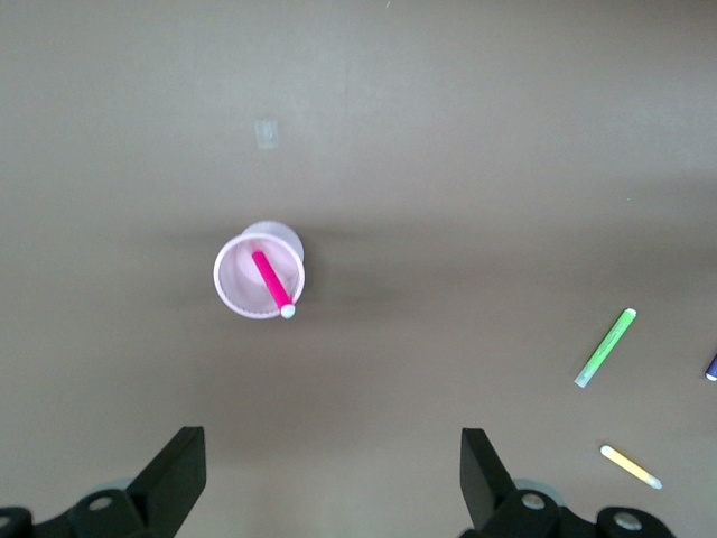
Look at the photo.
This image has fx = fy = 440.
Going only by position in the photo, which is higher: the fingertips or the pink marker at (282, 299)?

the pink marker at (282, 299)

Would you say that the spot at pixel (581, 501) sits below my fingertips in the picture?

yes

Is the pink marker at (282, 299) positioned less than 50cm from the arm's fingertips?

yes

